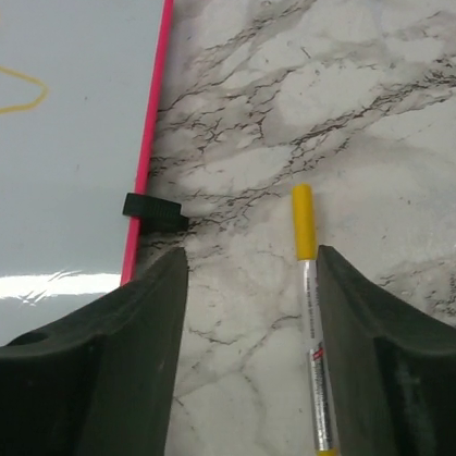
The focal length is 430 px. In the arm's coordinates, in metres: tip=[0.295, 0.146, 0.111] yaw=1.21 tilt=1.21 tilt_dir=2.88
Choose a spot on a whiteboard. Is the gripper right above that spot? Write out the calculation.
Whiteboard: pixel (42, 35)
Where the gripper would land: (307, 290)
Gap right in the image ≈ -0.146 m
Gap up in the image ≈ 0.154 m
Image right, in the arm's axes = (cos(yaw), sin(yaw)) = (cos(1.21), sin(1.21)) = (0.353, 0.936)
Image up, in the arm's axes = (-sin(yaw), cos(yaw)) = (-0.936, 0.353)
Move = gap right × image right + gap up × image up = -0.146 × (0.353, 0.936) + 0.154 × (-0.936, 0.353) = (-0.196, -0.082) m
Target = tip + move = (0.295, 0.146) + (-0.196, -0.082) = (0.099, 0.064) m
Length of the move = √((-0.196)² + (-0.082)²) = 0.212 m
Lined up (within 0.02 m)? 0.212 ≥ 0.02, so no
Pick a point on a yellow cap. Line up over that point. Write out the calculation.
Yellow cap: pixel (304, 212)
Where the gripper would land: (307, 290)
Gap right in the image ≈ 0.002 m
Gap up in the image ≈ 0.042 m
Image right, in the arm's axes = (cos(yaw), sin(yaw)) = (cos(1.21), sin(1.21)) = (0.353, 0.936)
Image up, in the arm's axes = (-sin(yaw), cos(yaw)) = (-0.936, 0.353)
Move = gap right × image right + gap up × image up = 0.002 × (0.353, 0.936) + 0.042 × (-0.936, 0.353) = (-0.039, 0.017) m
Target = tip + move = (0.295, 0.146) + (-0.039, 0.017) = (0.256, 0.163) m
Length of the move = √((-0.039)² + 0.017²) = 0.043 m
Lined up before moving (within 0.02 m)? 0.043 ≥ 0.02, so no
